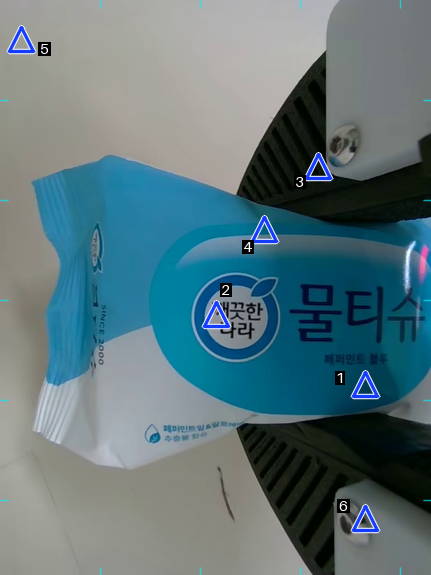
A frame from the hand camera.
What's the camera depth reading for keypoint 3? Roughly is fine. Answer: About 80 mm
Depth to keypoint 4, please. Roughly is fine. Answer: About 86 mm
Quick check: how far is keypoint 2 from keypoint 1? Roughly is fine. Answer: About 41 mm
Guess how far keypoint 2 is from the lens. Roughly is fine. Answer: About 83 mm
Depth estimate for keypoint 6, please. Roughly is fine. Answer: About 62 mm
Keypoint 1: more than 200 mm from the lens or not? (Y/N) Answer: N
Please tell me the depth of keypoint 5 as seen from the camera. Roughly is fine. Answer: About 169 mm
